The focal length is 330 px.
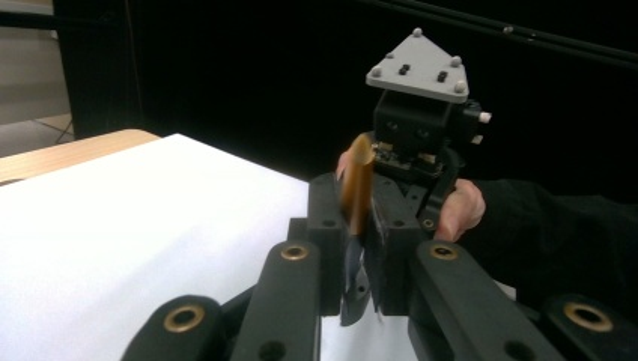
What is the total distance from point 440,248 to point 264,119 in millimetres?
1147

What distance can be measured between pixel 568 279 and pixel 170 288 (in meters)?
0.365

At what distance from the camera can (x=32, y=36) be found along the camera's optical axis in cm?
135.2

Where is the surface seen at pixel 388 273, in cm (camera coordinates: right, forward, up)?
(1.7, 7.9, -2.3)

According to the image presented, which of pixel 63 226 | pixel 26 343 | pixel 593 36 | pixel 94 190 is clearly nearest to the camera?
pixel 26 343

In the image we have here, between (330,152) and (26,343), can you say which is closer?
(26,343)

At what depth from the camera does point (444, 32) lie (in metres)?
0.908

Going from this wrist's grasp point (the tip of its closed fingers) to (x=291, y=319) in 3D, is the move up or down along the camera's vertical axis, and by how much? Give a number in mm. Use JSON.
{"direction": "down", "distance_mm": 16}

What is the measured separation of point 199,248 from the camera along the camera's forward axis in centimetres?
34.7

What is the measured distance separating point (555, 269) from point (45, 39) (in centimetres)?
190.9

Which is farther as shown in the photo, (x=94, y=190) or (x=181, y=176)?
(x=181, y=176)

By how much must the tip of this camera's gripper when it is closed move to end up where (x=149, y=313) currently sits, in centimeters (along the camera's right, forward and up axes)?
(-14.9, 15.3, -10.3)

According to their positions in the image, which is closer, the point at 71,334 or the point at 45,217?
the point at 71,334

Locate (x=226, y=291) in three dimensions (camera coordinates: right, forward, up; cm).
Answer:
(-8.6, 30.5, -10.5)

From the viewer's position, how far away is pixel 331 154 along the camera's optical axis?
1124 mm

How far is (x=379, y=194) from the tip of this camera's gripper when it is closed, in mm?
21

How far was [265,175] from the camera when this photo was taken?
0.539 metres

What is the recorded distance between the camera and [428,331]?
0.071 metres

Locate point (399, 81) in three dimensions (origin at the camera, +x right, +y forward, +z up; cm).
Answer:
(4.4, 17.5, 5.3)

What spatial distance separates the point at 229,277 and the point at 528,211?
282mm

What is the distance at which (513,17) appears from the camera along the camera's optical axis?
857 mm

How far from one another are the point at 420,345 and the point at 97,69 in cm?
146.9

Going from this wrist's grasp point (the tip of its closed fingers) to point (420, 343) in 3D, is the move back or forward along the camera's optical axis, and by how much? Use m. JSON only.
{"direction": "back", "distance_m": 0.040}

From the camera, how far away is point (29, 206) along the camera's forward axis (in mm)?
343

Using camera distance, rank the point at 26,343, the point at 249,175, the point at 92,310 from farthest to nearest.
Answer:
1. the point at 249,175
2. the point at 92,310
3. the point at 26,343

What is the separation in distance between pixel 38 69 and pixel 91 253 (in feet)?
5.208

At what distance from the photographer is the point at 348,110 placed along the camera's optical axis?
1.048 meters
